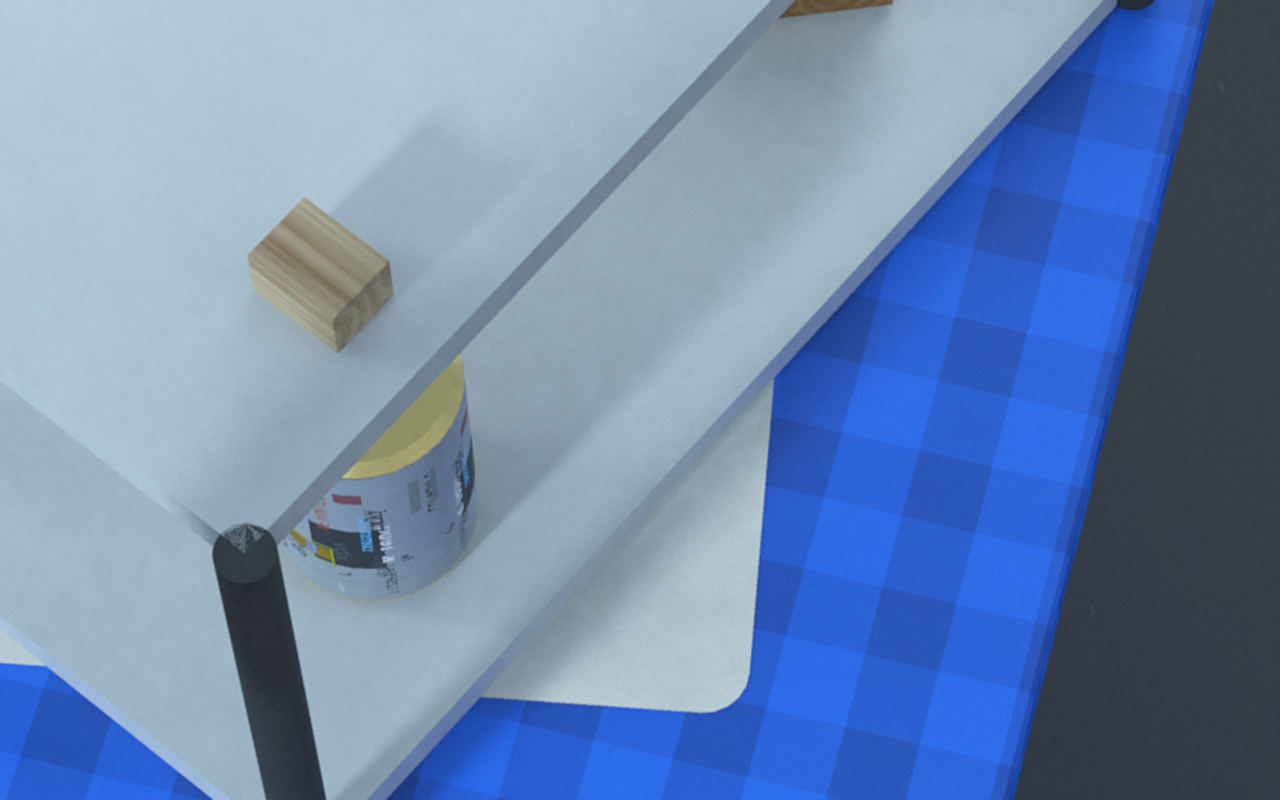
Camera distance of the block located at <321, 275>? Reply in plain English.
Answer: Its depth is about 166 cm.
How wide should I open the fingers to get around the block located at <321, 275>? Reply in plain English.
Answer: 4 cm, roughly.
